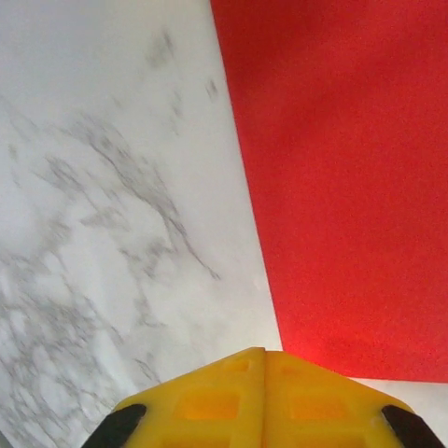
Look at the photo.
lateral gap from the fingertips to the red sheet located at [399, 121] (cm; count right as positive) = 3
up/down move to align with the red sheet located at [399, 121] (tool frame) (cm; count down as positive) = -6
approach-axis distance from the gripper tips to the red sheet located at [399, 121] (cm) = 2
